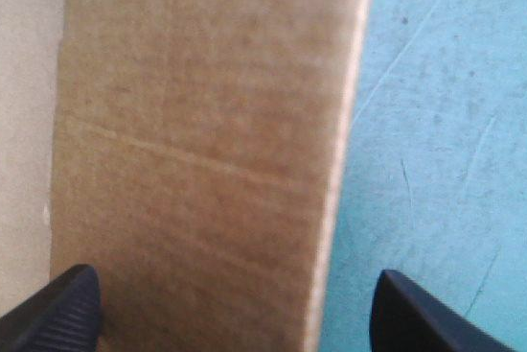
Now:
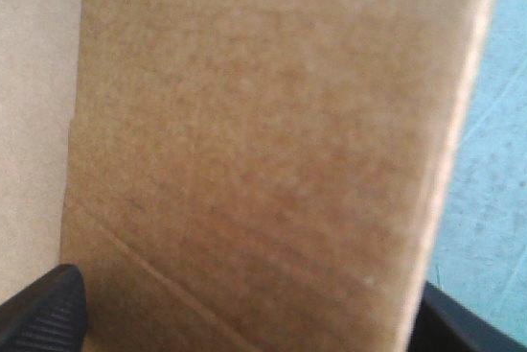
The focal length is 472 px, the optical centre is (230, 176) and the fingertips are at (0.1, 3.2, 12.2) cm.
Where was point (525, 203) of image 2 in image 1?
[476, 92]
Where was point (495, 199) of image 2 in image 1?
[449, 91]
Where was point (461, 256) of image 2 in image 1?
[423, 149]
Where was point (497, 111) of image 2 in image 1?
[441, 7]
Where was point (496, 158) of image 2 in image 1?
[446, 51]
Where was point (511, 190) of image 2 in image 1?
[462, 80]
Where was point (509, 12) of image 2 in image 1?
out of view
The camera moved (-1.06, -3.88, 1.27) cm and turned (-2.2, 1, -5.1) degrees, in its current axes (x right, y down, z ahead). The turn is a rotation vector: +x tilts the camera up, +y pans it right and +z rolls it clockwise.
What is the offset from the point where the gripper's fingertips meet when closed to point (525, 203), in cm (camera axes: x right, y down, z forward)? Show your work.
Match in image 1: (476, 92)
Lens distortion: small
Without the rotation = (476, 92) rotated by (2.2, -1, 5.1) degrees = (474, 96)
Shift in y = 96 - 203 = -107 px
Pixels from centre = 96 - 176 = -80 px
Depth = (focal length * move down - pixels from centre * move ahead) / shift = (472 * (-3.88) - (-80) * 1.27) / (-107) = (-1831.36 - (-101.6)) / (-107) = -1729.76 / (-107) = 16.2 cm
Right of the camera = (x - centre x) * depth / focal length = (525 - 230) * 16.2 / 472 = 10.1 cm
Down from the camera = (y - centre y) * depth / focal length = (203 - 176) * 16.2 / 472 = 0.9 cm
From the fingertips = (right, down, depth) - fingertips = (10.1, 0.9, 16.2) - (0.1, 3.2, 12.2) = (10.0, -2.3, 4.0) cm
Would the fingertips close on that exact spot? no
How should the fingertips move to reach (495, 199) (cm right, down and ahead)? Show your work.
Match in image 1: (449, 91)
Lens distortion: small
Without the rotation = (449, 91) rotated by (2.2, -1, 5.1) degrees = (448, 92)
Shift in y = 92 - 199 = -107 px
Pixels from centre = 92 - 176 = -84 px
Depth = (focal length * move down - pixels from centre * move ahead) / shift = (472 * (-3.88) - (-84) * 1.27) / (-107) = (-1831.36 - (-106.68)) / (-107) = -1724.68 / (-107) = 16.1 cm
Right of the camera = (x - centre x) * depth / focal length = (495 - 230) * 16.1 / 472 = 9.0 cm
Down from the camera = (y - centre y) * depth / focal length = (199 - 176) * 16.1 / 472 = 0.8 cm
From the fingertips = (right, down, depth) - fingertips = (9.0, 0.8, 16.1) - (0.1, 3.2, 12.2) = (8.9, -2.4, 3.9) cm
Would the fingertips close on that exact spot? no
